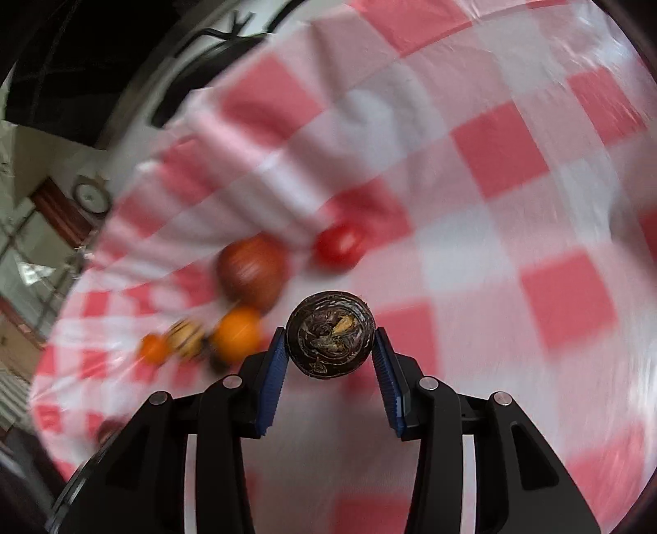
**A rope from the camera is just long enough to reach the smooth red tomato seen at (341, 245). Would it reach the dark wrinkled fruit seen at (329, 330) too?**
yes

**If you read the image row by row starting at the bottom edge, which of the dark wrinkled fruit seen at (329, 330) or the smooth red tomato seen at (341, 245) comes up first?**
the dark wrinkled fruit

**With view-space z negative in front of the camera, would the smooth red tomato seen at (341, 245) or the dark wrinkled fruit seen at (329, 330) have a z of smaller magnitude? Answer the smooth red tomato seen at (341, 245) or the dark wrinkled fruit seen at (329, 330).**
the dark wrinkled fruit

